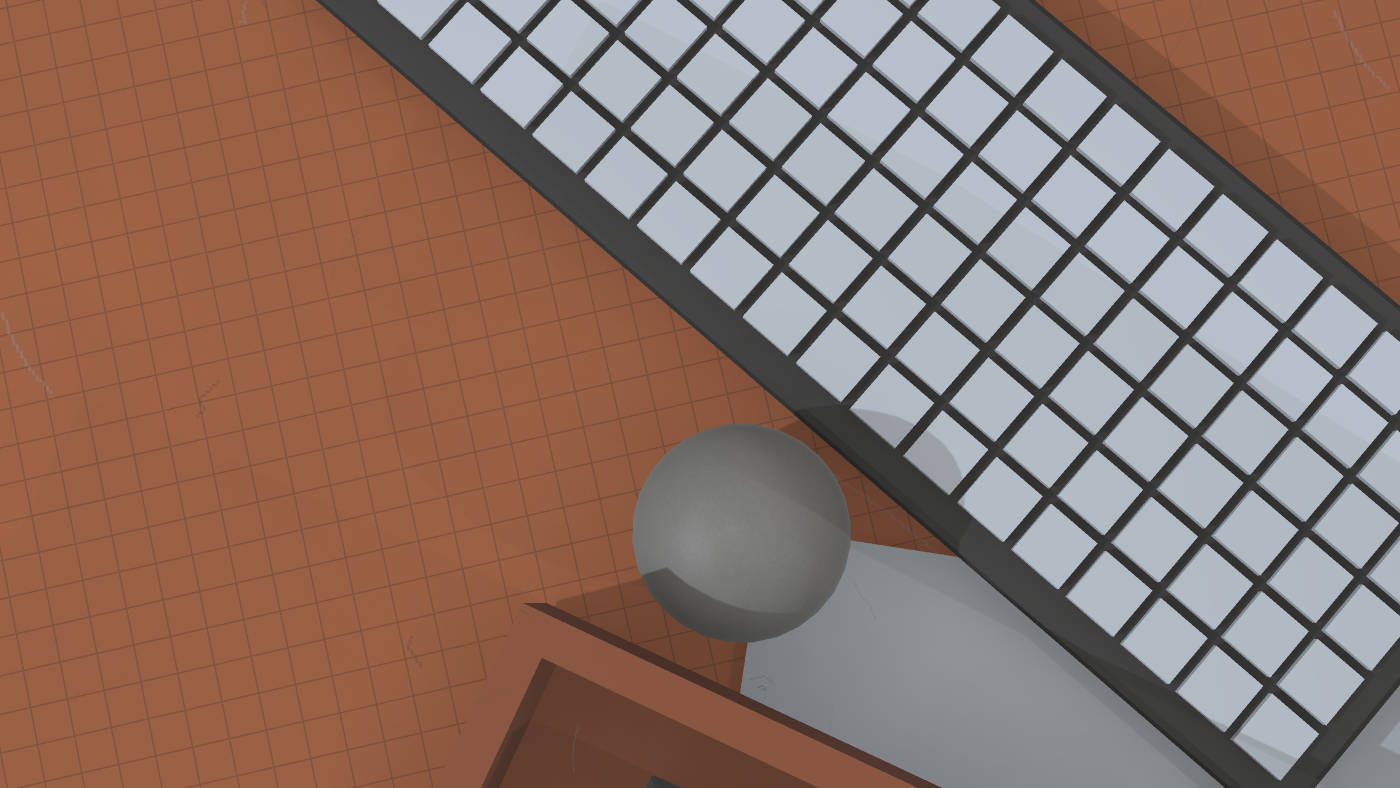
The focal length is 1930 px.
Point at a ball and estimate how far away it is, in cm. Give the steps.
Position in the image: (741, 533)
Edges: (633, 533), (850, 533)
Apparent span = 850 - 633 = 217 px
Actual span: about 5.5 cm
Depth = focal length * actual span / apparent span = 1930 * 5.5 / 217 = 48.9 cm
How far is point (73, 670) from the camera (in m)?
0.529
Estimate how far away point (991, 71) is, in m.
0.528
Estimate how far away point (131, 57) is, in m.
0.548
